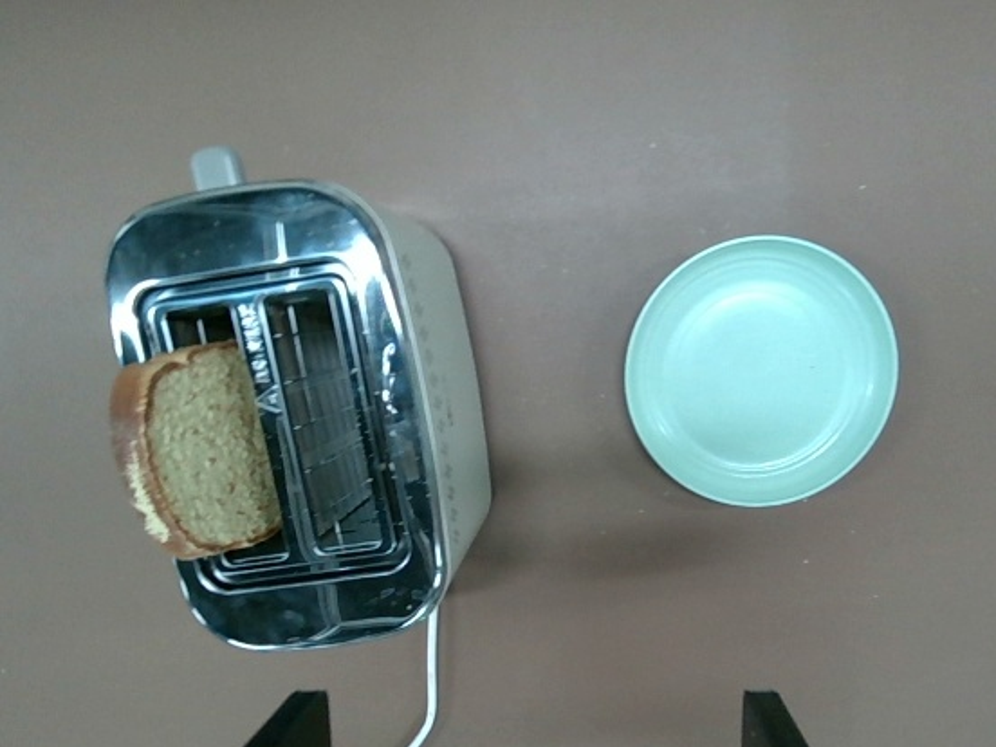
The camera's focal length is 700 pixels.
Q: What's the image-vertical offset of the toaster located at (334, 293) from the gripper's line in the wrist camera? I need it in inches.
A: It's 4.7 in up.
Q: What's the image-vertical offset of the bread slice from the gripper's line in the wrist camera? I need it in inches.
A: It's 1.7 in up.
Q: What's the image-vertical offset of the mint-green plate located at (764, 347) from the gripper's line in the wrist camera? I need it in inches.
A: It's 4.0 in up.
